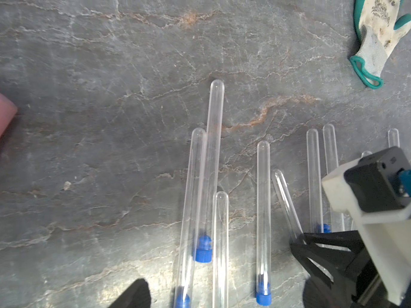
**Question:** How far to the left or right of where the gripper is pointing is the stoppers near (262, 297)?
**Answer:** 4.1 centimeters to the right.

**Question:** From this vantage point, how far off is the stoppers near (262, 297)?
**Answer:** Approximately 20.5 centimeters.

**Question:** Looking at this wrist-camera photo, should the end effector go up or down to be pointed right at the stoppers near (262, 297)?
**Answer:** Down.

